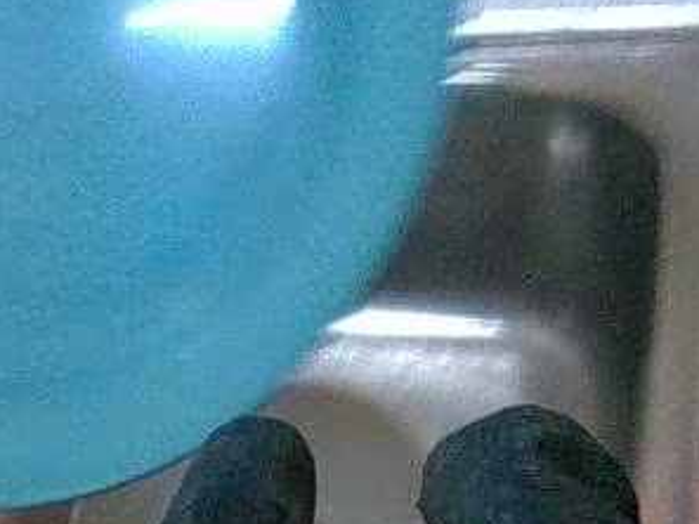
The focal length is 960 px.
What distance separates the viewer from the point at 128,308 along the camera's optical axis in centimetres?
22.7

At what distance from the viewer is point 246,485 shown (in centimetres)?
8.5

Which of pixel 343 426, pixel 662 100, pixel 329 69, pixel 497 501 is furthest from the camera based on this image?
pixel 343 426

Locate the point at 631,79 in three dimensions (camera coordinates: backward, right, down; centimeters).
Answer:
(-42.7, 12.1, -7.8)

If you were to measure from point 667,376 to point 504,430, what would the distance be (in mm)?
189

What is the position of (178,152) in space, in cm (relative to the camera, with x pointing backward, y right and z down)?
(-22.8, -4.1, -2.6)

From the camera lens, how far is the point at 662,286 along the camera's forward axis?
0.30m

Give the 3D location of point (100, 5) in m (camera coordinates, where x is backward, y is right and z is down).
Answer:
(-0.241, -0.063, -0.063)

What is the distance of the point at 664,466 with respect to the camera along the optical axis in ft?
0.78

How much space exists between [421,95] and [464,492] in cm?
12.3

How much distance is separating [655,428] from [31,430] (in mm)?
159

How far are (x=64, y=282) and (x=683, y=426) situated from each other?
16.4 cm

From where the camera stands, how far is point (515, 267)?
49.3 cm

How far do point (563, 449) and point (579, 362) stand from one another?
0.39 metres

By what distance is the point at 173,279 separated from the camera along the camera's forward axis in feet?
0.73

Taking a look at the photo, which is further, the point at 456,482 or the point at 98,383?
the point at 98,383

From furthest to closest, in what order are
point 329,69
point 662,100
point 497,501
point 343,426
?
1. point 343,426
2. point 662,100
3. point 329,69
4. point 497,501

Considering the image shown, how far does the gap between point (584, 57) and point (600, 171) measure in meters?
0.06

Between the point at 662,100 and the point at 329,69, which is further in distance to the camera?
the point at 662,100

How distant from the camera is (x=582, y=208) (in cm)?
44.5

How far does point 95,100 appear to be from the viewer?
0.24 meters

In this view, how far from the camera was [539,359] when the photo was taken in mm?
487

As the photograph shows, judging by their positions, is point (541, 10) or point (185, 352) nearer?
point (185, 352)
